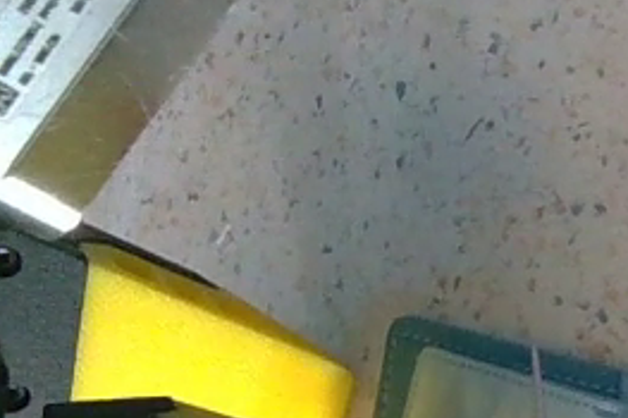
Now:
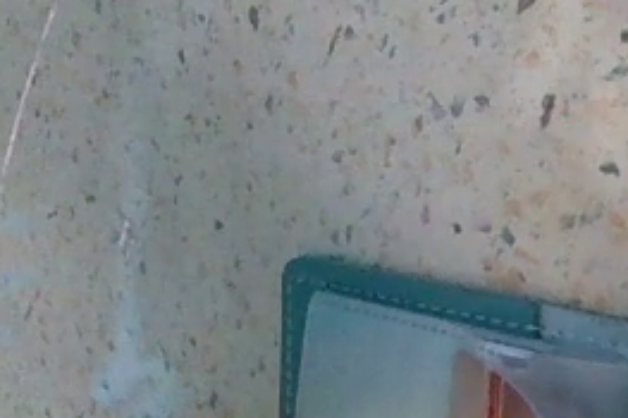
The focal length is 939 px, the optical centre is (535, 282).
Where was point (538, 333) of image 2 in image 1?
[617, 395]
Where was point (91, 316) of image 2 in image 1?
hidden
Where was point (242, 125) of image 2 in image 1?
[369, 173]
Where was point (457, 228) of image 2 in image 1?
[558, 300]
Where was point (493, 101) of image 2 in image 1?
[609, 211]
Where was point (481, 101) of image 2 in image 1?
[599, 209]
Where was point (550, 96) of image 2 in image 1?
out of view
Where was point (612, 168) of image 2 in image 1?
out of view
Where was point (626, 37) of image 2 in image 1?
out of view
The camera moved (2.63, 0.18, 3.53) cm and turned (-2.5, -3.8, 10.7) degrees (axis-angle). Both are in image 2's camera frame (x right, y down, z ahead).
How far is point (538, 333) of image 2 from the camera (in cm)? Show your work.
Same point in image 1: (617, 395)
Lens distortion: small
Corrected for the turn = (617, 395) rotated by (2.5, 3.8, -10.7) degrees = (695, 332)
Disparity in x = 695 - 538 = 157 px
Pixels from centre = 695 - 535 = 160 px
Depth = (focal length * move right - pixels from centre * move ahead) / disparity = (939 * 2.63 - 160 * 3.53) / 157 = (2469.57 - 564.8) / 157 = 1904.77 / 157 = 12.1 cm
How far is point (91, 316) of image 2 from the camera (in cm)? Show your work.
Same point in image 1: hidden, so can't triangulate
Depth ~ 22.5 cm
